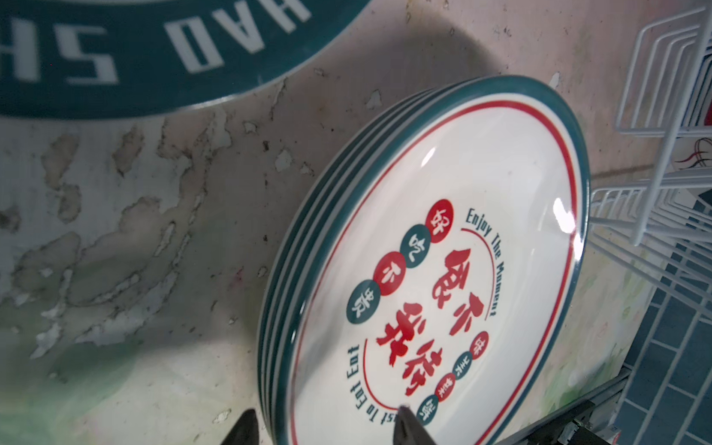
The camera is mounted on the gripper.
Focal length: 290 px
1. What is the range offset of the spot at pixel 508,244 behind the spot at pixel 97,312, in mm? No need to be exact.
88 mm.
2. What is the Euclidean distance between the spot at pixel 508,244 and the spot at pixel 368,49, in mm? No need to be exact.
121 mm.
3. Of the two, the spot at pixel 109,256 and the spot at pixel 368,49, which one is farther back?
The spot at pixel 368,49.
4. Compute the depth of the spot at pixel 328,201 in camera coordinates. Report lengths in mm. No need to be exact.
87 mm.
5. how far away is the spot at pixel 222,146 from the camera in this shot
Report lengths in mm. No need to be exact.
99 mm.
